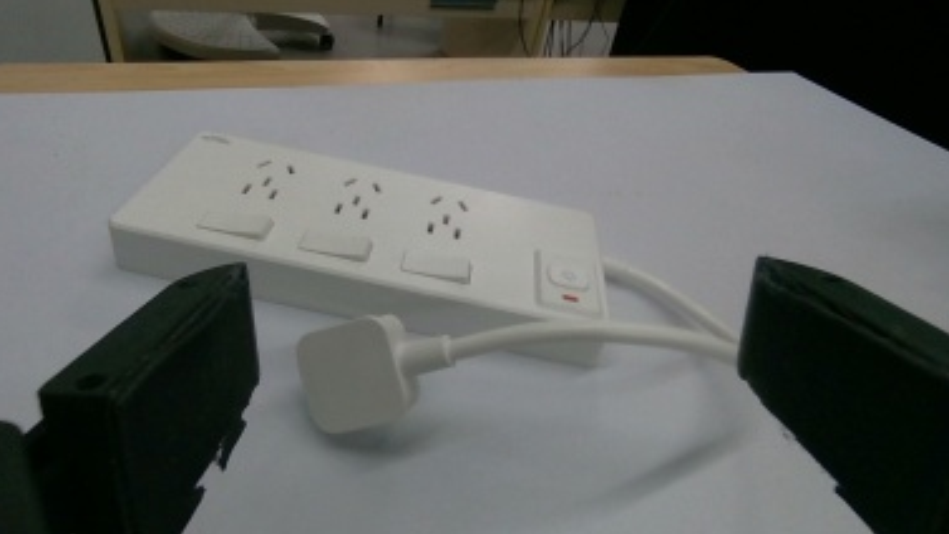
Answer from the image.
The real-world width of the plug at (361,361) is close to 3.5 cm.
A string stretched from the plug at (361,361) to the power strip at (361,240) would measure 7.0 cm.
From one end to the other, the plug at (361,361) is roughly 5.1 cm.
